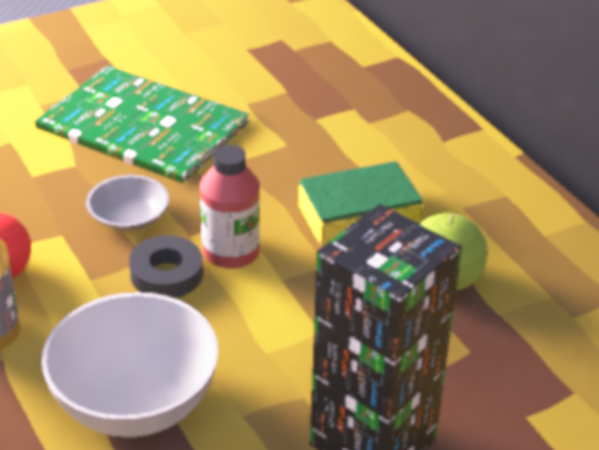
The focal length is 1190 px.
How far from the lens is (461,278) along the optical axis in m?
1.070

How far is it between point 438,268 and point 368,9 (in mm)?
793

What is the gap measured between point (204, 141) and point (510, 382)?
0.434m

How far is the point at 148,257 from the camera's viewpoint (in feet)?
3.619

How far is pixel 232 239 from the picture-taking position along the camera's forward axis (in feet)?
3.607

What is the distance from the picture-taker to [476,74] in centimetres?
136.8

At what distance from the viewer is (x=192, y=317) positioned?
99.5cm

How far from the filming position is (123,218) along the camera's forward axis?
117.0cm

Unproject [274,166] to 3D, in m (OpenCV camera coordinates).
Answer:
(-0.026, -0.062, 1.250)

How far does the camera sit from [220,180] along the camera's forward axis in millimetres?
1072

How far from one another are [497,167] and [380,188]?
6.23 inches

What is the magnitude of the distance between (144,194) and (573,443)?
48.5 cm

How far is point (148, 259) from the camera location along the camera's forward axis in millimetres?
1101

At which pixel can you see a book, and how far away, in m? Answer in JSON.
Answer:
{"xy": [143, 123], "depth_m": 1.287}

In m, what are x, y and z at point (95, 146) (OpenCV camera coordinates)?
(-0.217, -0.083, 1.260)
